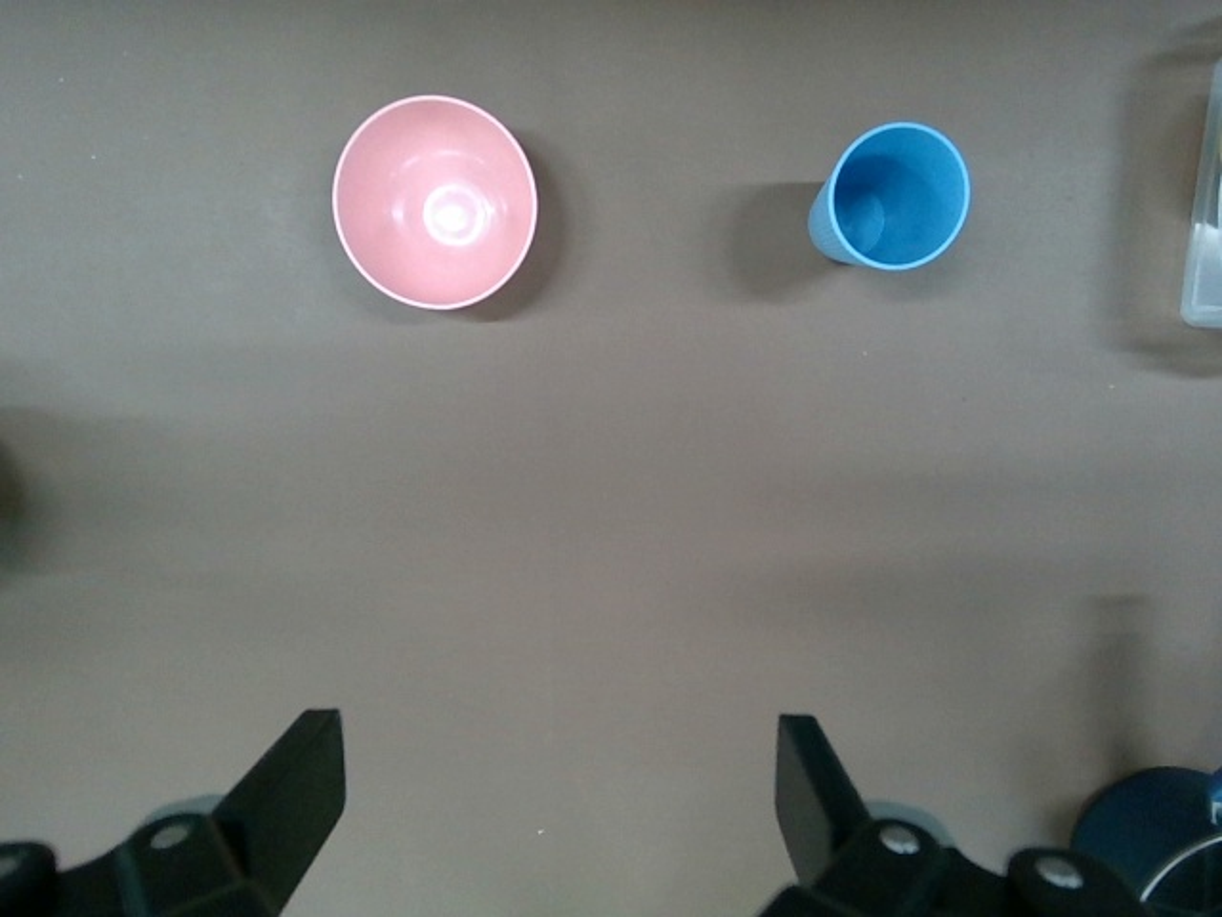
**Question:** The pink bowl at 434,201 is the destination. Which way should the blue cup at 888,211 be pushed: left or right?
(1) right
(2) left
**Answer:** (2) left

**Question:** Would the pink bowl at 434,201 be too wide for fingers opened to 0.2m?
(1) No
(2) Yes
**Answer:** (1) No

